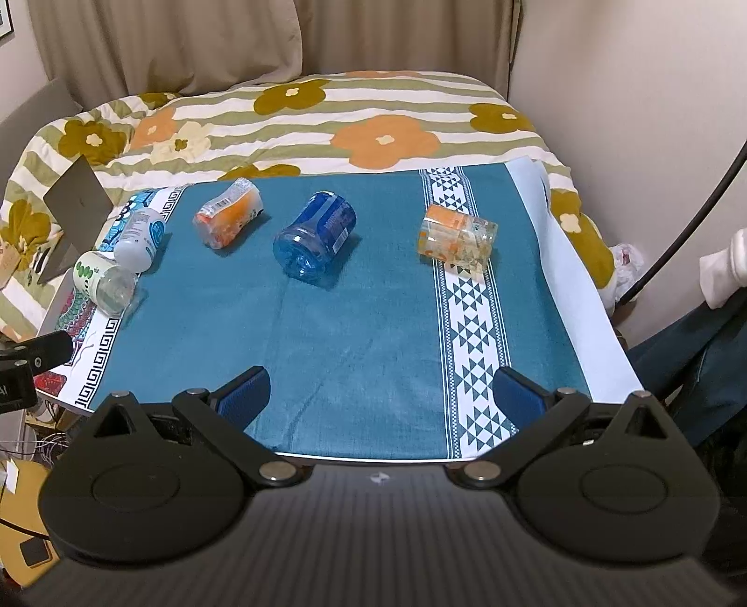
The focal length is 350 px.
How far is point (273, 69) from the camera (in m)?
1.132
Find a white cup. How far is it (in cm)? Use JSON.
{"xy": [138, 237], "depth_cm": 36.5}
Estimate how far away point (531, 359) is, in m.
0.312
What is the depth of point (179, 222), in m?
0.441
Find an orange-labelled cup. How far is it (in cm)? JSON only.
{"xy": [228, 218], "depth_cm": 38.3}
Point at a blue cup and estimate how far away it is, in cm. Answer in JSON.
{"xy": [315, 243], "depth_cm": 34.3}
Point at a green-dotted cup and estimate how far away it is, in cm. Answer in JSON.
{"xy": [103, 282], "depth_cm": 32.4}
